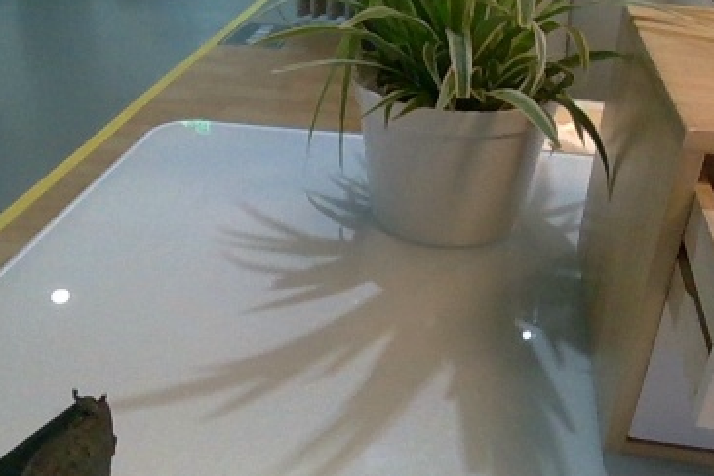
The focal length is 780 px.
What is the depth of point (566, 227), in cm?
72.3
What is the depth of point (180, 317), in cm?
59.3
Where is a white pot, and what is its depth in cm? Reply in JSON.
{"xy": [447, 172], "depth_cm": 63.2}
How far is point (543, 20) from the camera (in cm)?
59.1
